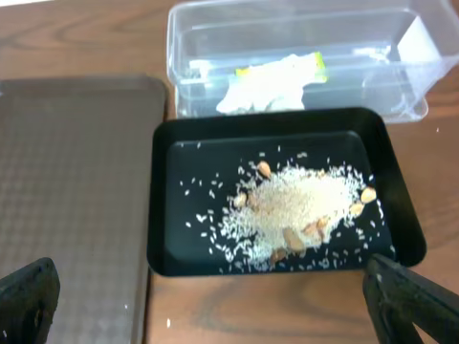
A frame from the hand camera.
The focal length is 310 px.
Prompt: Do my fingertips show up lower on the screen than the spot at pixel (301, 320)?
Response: No

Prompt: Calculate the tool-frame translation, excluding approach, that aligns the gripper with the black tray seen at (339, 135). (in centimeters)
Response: Right: 17.1 centimeters; down: 5.2 centimeters

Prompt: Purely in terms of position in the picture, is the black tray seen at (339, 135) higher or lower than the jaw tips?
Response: Higher

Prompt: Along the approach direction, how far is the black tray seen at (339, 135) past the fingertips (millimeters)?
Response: Approximately 308 millimeters

